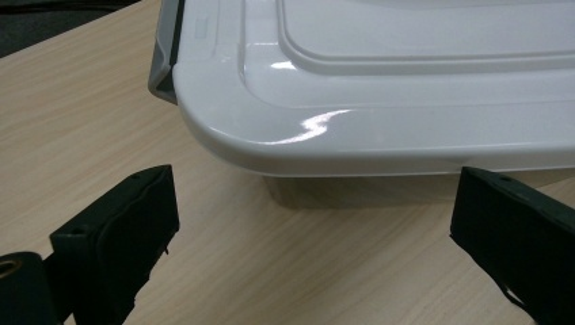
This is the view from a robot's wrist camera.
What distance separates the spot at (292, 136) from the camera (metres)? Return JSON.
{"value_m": 0.100}

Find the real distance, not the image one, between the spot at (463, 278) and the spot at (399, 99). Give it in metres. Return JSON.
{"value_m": 0.153}

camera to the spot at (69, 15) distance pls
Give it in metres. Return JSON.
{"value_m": 1.205}

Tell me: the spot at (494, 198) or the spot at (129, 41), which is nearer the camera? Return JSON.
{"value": "spot at (494, 198)"}

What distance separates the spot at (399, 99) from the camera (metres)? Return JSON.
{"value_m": 0.111}

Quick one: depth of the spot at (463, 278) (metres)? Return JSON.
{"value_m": 0.196}

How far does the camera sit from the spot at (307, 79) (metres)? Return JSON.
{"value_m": 0.122}

